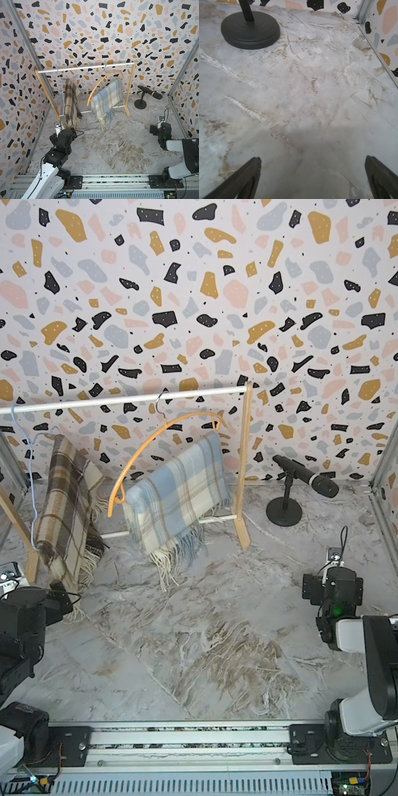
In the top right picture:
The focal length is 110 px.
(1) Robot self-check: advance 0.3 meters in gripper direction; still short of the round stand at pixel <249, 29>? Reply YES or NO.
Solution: NO
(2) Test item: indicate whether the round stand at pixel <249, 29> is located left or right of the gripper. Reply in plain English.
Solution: Relative to the gripper, the round stand at pixel <249, 29> is on the left.
